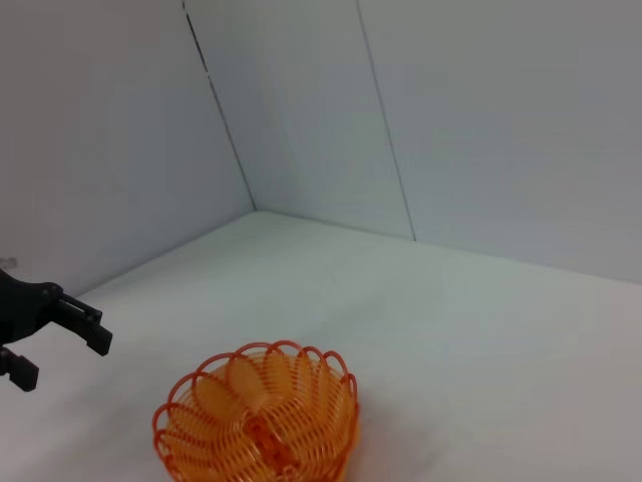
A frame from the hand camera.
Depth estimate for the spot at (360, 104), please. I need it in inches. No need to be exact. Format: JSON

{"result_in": 27}

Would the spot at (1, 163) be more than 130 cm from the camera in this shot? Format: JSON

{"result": false}

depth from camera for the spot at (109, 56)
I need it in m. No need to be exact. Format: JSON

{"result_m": 0.87}

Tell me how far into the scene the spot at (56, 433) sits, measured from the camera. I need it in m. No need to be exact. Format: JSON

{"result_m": 0.55}

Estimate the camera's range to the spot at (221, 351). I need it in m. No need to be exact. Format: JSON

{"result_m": 0.60}

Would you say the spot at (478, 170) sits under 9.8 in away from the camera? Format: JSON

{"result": false}

